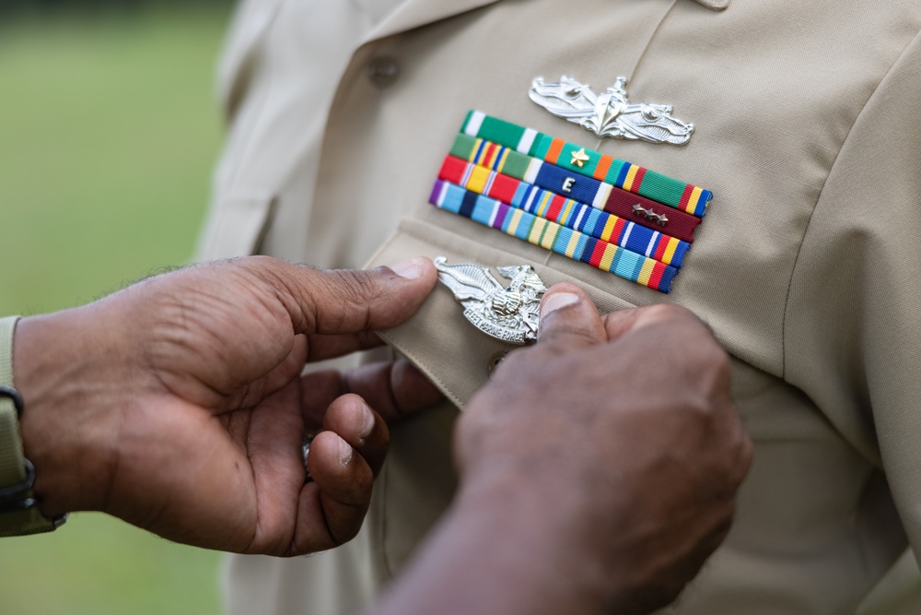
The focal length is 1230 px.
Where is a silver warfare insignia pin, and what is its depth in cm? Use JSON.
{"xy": [609, 112], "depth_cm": 49.7}
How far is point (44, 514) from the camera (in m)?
0.47
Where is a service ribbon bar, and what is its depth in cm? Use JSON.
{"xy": [564, 210], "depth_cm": 50.5}
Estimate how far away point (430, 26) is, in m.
0.56
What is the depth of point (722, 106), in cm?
47.6
